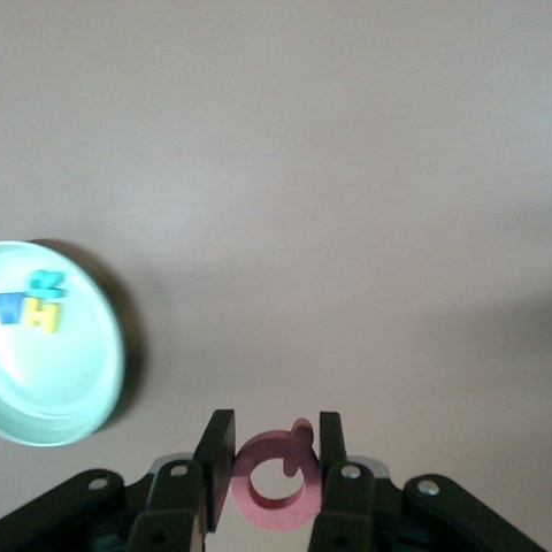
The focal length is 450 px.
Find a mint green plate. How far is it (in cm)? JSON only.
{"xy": [30, 344], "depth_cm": 43.7}
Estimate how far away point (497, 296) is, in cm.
34.8
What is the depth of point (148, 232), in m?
0.394
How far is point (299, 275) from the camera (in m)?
0.375
